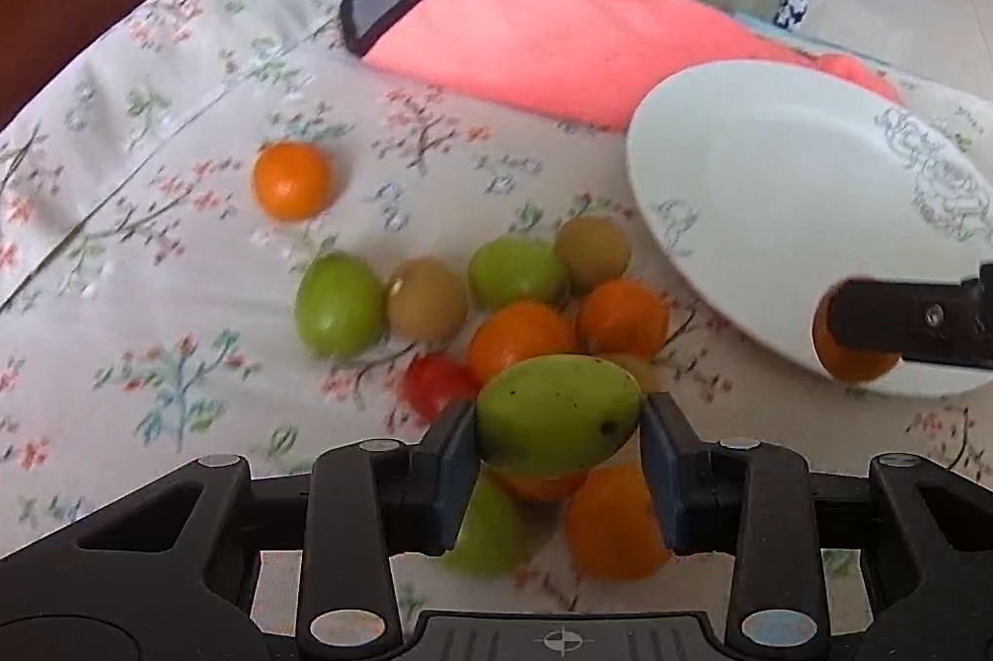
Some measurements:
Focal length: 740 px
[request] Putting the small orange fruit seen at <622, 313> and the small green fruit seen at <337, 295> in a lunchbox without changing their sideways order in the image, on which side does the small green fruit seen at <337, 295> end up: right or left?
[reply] left
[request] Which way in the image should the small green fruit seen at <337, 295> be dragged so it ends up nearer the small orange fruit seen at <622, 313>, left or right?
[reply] right
